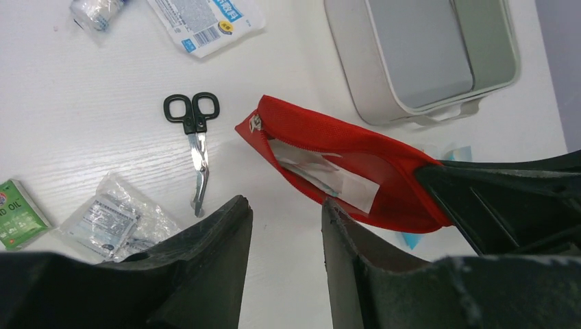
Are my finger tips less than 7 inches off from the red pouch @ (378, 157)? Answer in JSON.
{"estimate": true}

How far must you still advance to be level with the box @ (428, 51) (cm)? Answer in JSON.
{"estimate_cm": 37.0}

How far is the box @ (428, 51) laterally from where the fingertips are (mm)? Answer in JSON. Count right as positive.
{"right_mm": 218}

